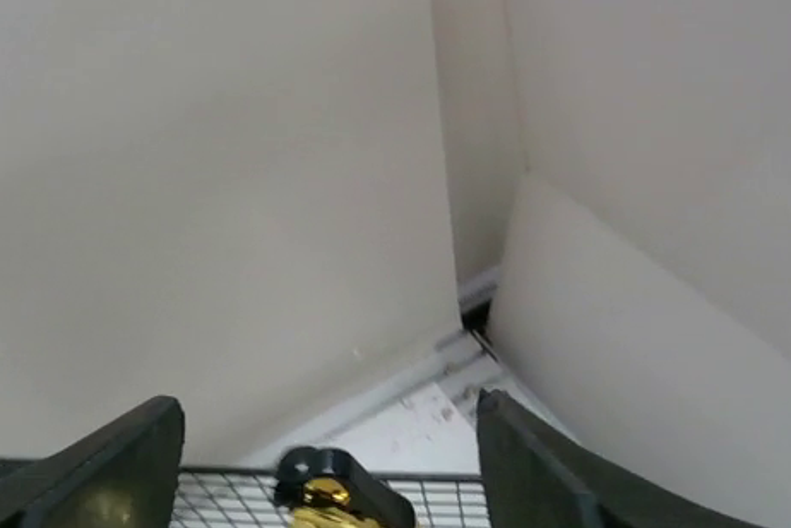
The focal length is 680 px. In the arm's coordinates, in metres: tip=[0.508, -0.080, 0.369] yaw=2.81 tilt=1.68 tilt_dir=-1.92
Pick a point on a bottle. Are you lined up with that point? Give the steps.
Bottle: at (333, 494)
Going straight down, the gripper lands at: (341, 446)
Error right in the image ≈ -0.003 m
Error up in the image ≈ -0.009 m
Image right, in the arm's axes = (cos(yaw), sin(yaw)) = (cos(2.81), sin(2.81)) = (-0.946, 0.326)
Image up, in the arm's axes = (-sin(yaw), cos(yaw)) = (-0.326, -0.946)
Move = error right × image right + error up × image up = -0.003 × (-0.946, 0.326) + (-0.009) × (-0.326, -0.946) = (0.006, 0.008) m
Target = tip + move = (0.508, -0.080) + (0.006, 0.008) = (0.514, -0.072) m
Length of the move = √(0.006² + 0.008²) = 0.010 m
Lined up (within 0.02 m)? 0.010 < 0.02, so yes
